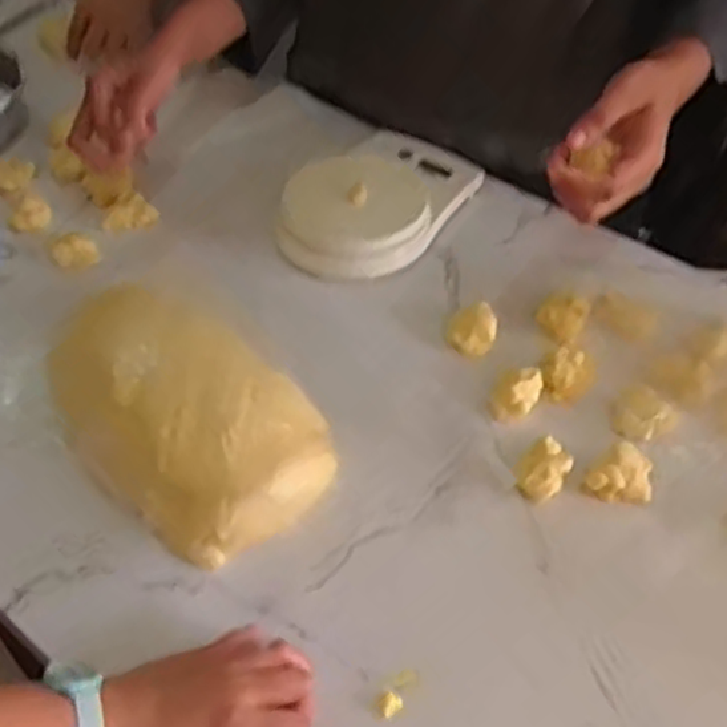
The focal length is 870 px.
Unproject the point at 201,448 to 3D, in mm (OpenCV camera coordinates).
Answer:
(-107, 56, 562)

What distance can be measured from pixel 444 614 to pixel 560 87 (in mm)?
496

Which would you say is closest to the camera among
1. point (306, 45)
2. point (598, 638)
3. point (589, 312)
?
point (598, 638)

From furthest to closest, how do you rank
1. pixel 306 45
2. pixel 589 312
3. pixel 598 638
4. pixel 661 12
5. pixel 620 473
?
1. pixel 306 45
2. pixel 661 12
3. pixel 589 312
4. pixel 620 473
5. pixel 598 638

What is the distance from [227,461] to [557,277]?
367mm

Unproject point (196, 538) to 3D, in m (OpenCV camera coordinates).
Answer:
(-0.110, 0.116, 0.557)

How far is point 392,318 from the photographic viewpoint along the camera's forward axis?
73.0cm

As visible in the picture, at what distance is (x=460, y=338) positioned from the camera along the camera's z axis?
69.8cm

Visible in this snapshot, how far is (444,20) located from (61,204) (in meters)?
0.39

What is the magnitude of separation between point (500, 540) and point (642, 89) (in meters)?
0.32

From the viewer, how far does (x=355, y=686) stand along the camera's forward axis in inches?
20.22

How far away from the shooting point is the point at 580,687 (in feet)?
1.72

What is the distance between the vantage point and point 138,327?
619 mm

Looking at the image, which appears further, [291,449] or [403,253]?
[403,253]

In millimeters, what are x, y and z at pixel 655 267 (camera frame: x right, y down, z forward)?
(230, -73, 736)

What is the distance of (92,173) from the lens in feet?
2.74

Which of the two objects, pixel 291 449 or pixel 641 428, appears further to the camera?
pixel 641 428

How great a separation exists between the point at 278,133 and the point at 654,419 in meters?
0.48

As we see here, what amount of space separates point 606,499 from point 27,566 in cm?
40.1

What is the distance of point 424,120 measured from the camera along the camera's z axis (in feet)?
2.82

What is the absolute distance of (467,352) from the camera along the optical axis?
69.6cm

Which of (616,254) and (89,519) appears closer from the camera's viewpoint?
(89,519)

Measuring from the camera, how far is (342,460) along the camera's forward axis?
1.949 ft
